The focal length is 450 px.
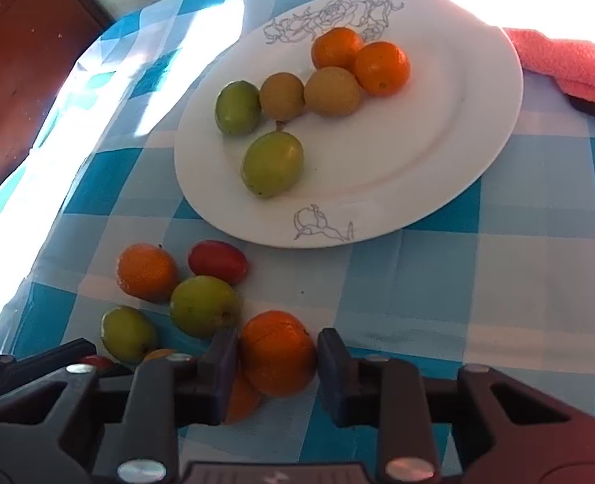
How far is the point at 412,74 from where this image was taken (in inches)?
9.38

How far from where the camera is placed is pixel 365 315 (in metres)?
0.189

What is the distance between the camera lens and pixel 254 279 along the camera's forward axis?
216 mm

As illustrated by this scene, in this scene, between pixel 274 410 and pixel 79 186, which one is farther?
pixel 79 186

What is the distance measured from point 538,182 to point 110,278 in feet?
0.785

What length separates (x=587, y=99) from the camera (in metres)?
0.185

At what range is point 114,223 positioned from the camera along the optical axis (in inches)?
11.00

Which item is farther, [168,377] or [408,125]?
[408,125]

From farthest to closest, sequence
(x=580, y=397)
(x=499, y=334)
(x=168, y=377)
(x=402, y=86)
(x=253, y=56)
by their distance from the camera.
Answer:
(x=253, y=56) > (x=402, y=86) > (x=499, y=334) > (x=580, y=397) > (x=168, y=377)

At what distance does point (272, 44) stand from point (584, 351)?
0.870 feet

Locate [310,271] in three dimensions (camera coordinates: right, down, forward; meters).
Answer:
(0.006, 0.013, 0.207)

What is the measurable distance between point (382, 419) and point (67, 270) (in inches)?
10.43

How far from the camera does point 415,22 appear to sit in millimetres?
255

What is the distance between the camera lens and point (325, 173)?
226 millimetres

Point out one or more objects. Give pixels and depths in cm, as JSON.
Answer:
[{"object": "checked cloth", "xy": [556, 247], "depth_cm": 17.1}, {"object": "plate", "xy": [453, 138], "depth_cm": 20.3}, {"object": "orange", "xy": [278, 351], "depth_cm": 13.3}]

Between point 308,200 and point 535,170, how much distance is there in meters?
0.110

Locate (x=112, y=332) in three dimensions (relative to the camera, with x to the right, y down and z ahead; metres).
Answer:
(-0.090, 0.045, 0.208)

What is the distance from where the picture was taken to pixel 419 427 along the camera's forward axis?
70 millimetres
